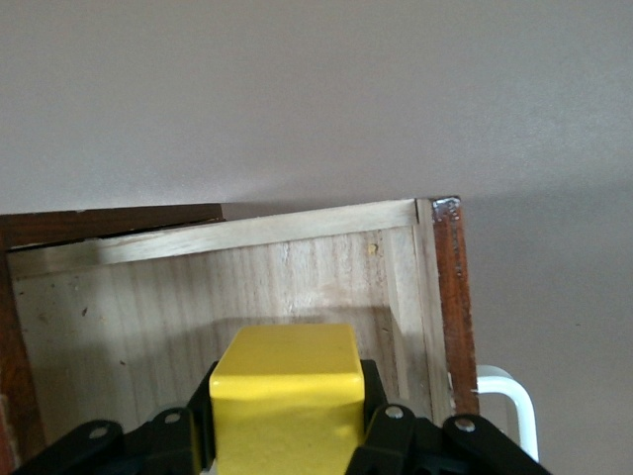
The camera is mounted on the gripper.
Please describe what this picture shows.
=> A black gripper is at a yellow block above an open wooden drawer that has a pale interior, a reddish-brown front and a white handle.
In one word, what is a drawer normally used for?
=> Storage
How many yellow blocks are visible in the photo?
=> There is one yellow block visible.
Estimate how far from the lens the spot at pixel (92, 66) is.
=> 317 mm
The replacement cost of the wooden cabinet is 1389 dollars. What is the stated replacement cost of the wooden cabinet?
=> The stated replacement cost is 1389 dollars.
